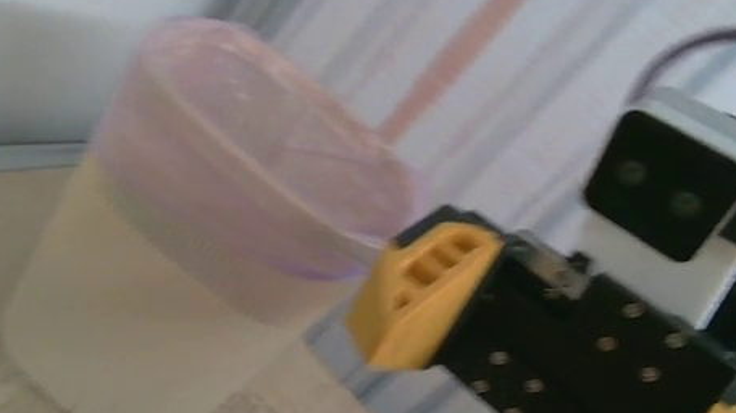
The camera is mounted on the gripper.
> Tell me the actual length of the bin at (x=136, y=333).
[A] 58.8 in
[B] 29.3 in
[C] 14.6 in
[C]
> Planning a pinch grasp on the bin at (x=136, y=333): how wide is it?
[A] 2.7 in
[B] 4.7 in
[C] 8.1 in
[C]
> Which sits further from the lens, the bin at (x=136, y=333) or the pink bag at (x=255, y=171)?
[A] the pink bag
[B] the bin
[B]
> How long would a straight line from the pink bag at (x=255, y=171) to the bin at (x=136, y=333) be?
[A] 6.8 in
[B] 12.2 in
[A]
